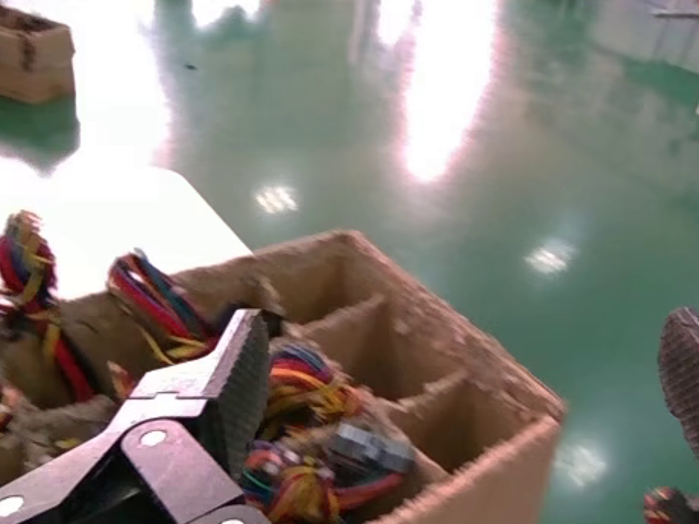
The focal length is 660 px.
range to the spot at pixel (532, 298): 2.34 m
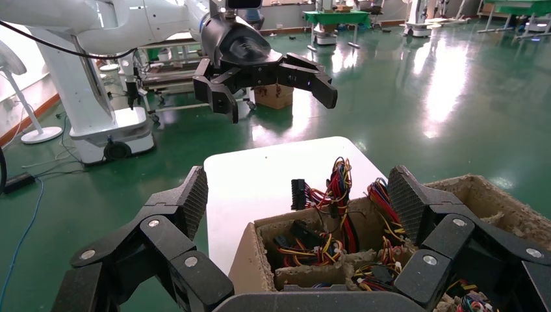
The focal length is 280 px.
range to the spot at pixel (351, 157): 0.99 m
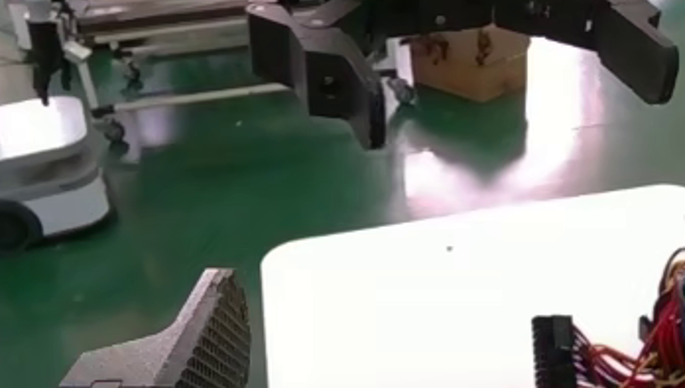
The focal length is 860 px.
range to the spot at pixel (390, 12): 0.34 m
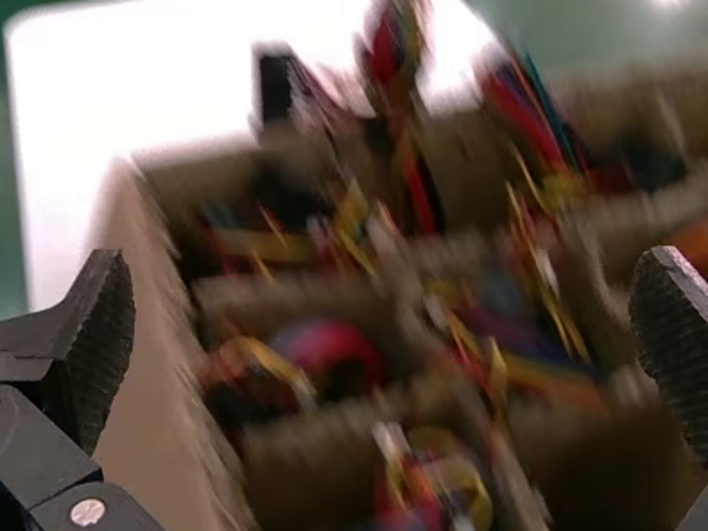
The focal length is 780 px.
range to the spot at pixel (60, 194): 0.72 m
